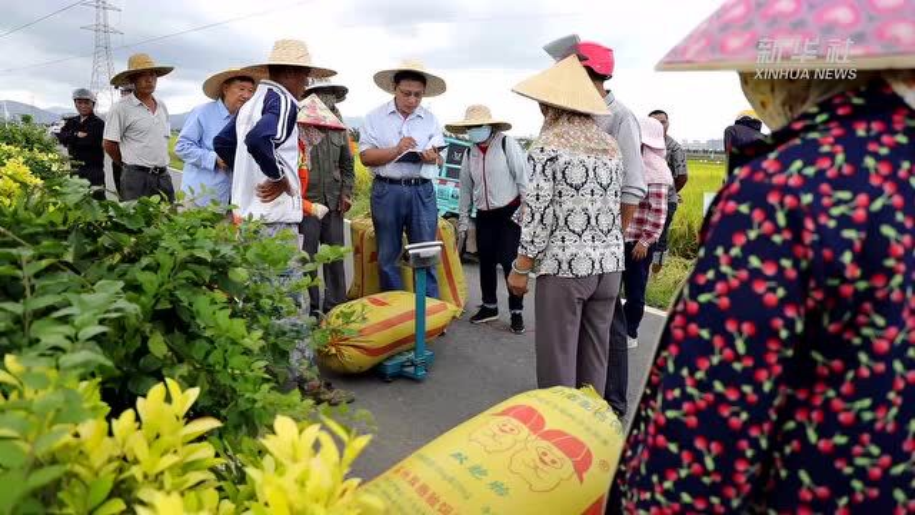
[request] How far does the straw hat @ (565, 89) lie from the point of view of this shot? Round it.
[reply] 15 feet
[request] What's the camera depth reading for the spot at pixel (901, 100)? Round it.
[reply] 8 feet
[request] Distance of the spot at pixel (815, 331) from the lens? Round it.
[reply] 8 feet
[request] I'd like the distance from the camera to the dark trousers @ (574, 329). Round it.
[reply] 15 feet
